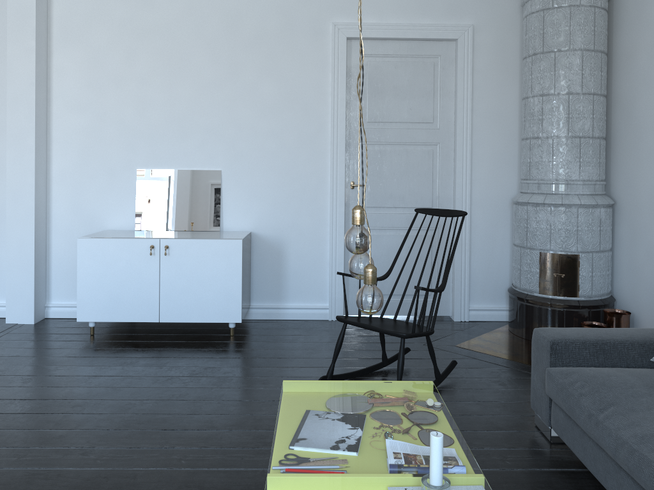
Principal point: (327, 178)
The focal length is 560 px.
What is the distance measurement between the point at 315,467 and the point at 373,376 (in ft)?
21.5

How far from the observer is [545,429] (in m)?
2.64

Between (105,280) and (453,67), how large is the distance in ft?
10.6

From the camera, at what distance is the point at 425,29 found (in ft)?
15.3

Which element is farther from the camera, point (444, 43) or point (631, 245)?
point (444, 43)

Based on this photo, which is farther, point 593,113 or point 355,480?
point 355,480

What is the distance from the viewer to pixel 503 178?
4.71 m

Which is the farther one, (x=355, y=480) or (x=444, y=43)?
(x=355, y=480)

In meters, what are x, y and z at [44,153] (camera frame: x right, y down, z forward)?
(-2.31, -0.20, 4.60)

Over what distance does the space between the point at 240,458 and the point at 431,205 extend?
2823 mm

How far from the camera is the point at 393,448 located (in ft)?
31.3

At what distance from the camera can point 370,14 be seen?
4672mm

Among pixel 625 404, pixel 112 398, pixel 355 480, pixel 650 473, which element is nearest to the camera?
pixel 650 473

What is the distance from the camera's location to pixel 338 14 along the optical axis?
184 inches

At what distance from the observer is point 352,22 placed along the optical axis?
4671 mm

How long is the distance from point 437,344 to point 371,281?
110 inches

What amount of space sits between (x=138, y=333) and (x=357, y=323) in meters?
1.98

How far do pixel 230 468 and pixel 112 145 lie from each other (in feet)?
10.1

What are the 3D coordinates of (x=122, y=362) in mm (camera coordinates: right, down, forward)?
(-1310, 1183, 3599)

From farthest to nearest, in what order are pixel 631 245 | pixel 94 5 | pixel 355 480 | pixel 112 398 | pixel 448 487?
pixel 355 480 → pixel 94 5 → pixel 631 245 → pixel 112 398 → pixel 448 487

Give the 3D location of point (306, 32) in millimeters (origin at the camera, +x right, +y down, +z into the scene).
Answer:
(-167, -1211, 4667)

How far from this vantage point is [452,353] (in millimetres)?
3843

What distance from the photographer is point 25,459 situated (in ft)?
7.83
